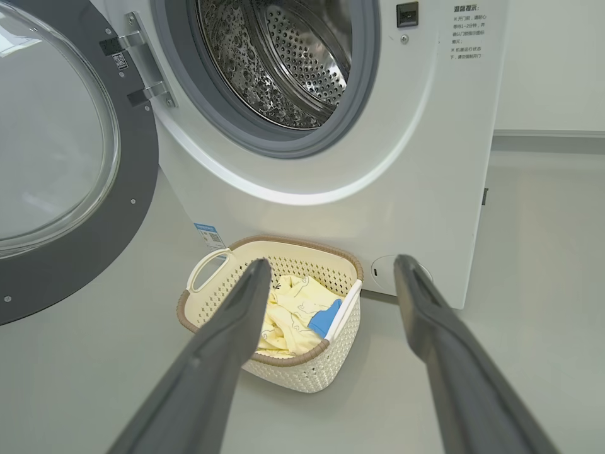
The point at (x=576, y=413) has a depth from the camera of 39 centimetres.
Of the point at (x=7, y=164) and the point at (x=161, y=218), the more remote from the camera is the point at (x=161, y=218).
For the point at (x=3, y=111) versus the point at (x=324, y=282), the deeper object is the point at (x=324, y=282).
